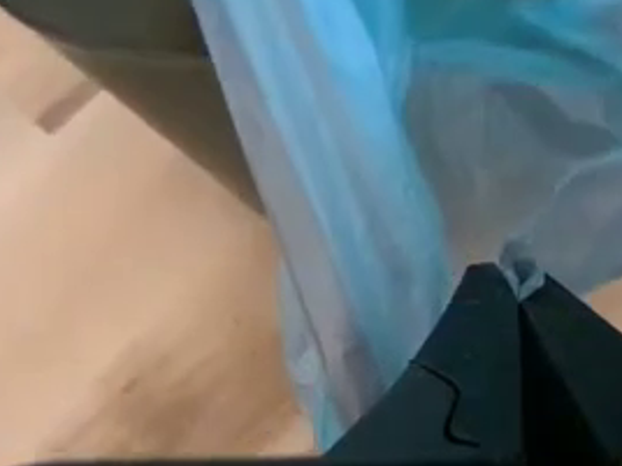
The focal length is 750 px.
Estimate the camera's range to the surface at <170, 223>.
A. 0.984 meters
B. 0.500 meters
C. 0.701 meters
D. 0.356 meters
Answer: D
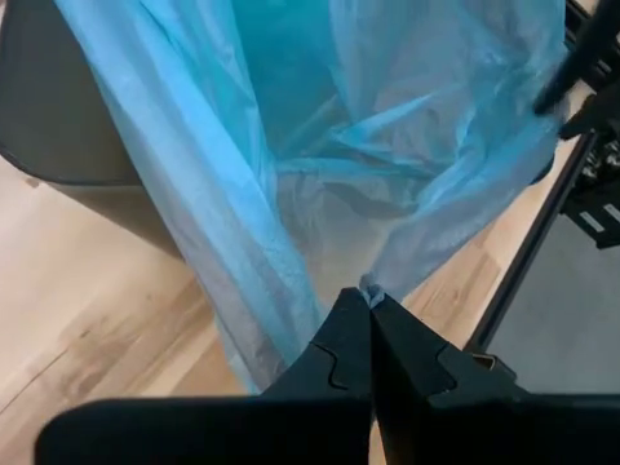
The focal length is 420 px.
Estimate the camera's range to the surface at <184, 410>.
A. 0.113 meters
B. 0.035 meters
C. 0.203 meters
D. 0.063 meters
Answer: B
